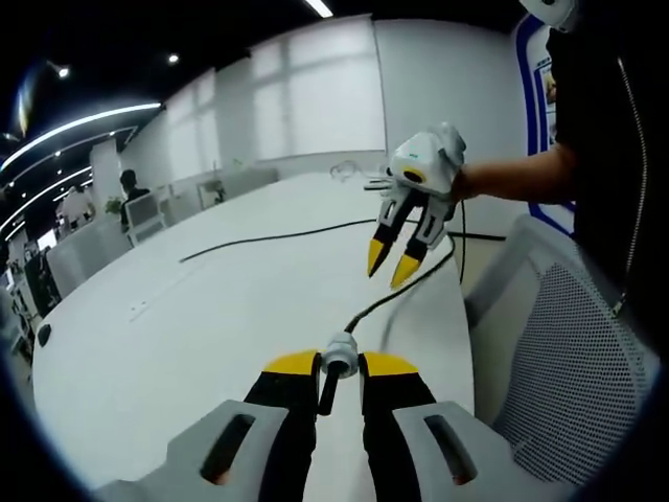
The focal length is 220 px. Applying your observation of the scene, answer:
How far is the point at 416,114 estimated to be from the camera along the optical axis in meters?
1.901

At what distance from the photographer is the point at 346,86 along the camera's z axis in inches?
78.00

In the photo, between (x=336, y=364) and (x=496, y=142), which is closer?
(x=336, y=364)

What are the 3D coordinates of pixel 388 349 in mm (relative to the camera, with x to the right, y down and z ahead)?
(62, 118, 250)

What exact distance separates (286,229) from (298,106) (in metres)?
2.359

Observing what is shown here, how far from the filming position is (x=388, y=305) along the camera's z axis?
0.323 meters

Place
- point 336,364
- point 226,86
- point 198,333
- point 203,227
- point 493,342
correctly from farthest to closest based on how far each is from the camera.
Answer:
point 226,86
point 203,227
point 198,333
point 493,342
point 336,364

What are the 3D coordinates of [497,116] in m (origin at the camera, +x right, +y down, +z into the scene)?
(1.694, -1.465, 1.562)

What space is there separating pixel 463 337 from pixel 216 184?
10.978 ft

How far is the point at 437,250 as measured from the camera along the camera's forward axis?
0.465m

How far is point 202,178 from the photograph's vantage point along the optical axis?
10.306 ft

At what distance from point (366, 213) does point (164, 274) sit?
0.656 metres

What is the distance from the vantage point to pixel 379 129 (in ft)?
6.997

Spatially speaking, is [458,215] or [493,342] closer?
[493,342]

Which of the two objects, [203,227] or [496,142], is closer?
[203,227]

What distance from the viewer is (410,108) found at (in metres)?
1.891

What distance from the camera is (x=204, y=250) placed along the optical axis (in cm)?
58.1

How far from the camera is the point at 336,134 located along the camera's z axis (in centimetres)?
229.1

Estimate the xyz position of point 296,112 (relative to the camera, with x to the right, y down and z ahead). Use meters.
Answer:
(-0.512, -1.727, 2.277)

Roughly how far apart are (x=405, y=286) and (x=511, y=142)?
251.6cm

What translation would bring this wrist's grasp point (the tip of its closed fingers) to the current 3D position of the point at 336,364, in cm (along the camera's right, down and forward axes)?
(-0.5, 0.5, 0.1)

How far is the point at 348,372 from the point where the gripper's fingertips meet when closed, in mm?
11

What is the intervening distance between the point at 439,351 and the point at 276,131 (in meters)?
2.943

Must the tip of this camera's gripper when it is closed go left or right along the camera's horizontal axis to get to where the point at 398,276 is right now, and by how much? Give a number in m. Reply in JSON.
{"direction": "right", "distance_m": 0.070}

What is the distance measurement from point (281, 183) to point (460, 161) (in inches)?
62.17

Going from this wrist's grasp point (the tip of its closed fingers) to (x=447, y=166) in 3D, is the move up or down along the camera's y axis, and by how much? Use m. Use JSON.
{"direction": "up", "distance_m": 0.149}

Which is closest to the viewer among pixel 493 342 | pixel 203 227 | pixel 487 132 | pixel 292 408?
pixel 292 408
